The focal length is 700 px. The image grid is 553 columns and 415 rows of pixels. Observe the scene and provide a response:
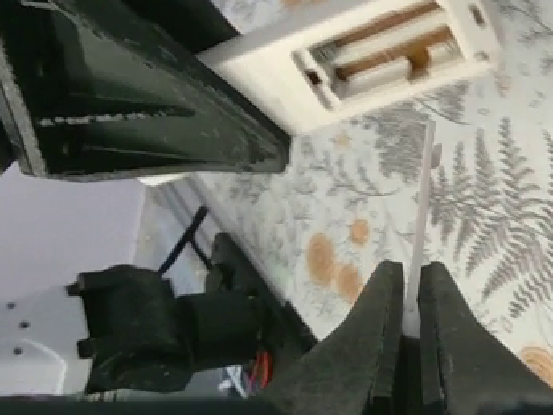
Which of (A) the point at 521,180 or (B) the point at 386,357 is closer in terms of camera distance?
(B) the point at 386,357

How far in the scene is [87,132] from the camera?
24.6cm

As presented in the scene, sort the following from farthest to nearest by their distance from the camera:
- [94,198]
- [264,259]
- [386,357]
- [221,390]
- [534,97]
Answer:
[94,198] → [221,390] → [264,259] → [534,97] → [386,357]

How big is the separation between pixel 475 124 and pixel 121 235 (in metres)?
0.594

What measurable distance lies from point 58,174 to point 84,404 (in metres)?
0.221

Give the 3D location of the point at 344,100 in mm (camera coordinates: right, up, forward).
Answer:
(23, 35, 226)

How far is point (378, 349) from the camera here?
9.3 cm

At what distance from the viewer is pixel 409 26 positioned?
202mm

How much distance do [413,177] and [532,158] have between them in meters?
0.098

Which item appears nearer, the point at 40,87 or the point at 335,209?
the point at 40,87

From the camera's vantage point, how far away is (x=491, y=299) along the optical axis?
0.367 m

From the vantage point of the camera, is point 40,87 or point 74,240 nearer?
point 40,87

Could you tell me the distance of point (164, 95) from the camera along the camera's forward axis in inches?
9.09

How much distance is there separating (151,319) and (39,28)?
33.3 centimetres

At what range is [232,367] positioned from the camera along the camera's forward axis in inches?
25.33

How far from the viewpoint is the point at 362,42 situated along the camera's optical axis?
0.214 meters

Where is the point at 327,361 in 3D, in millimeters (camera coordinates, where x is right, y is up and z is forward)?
(7, -20, 91)

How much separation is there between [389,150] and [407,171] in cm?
2.3

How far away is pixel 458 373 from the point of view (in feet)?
0.270

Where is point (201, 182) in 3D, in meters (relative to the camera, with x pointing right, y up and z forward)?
(-0.070, 0.025, 0.719)

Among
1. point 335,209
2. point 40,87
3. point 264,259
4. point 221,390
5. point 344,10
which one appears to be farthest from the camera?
point 221,390

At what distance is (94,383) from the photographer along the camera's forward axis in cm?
51.5

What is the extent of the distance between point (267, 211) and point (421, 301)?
0.483 metres
